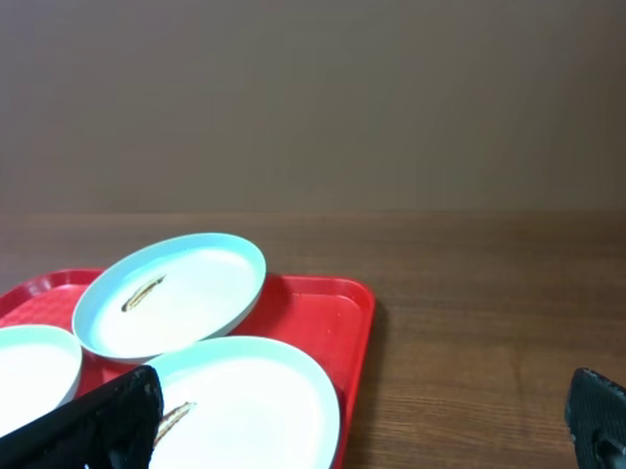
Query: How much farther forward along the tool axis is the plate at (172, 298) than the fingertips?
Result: 30 centimeters along the approach axis.
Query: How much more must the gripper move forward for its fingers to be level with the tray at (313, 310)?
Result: That'd be 28 centimeters.
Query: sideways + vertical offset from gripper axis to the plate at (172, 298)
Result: Move the gripper 20 centimeters to the left and 18 centimeters down.
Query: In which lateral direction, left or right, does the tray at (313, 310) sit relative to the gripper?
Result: Hmm, left.
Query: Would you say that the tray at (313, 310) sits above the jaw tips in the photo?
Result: Yes.
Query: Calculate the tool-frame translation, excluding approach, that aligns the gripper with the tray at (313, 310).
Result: To center the tray at (313, 310) on the tool axis, the gripper moves 5 centimeters to the left and 17 centimeters down.
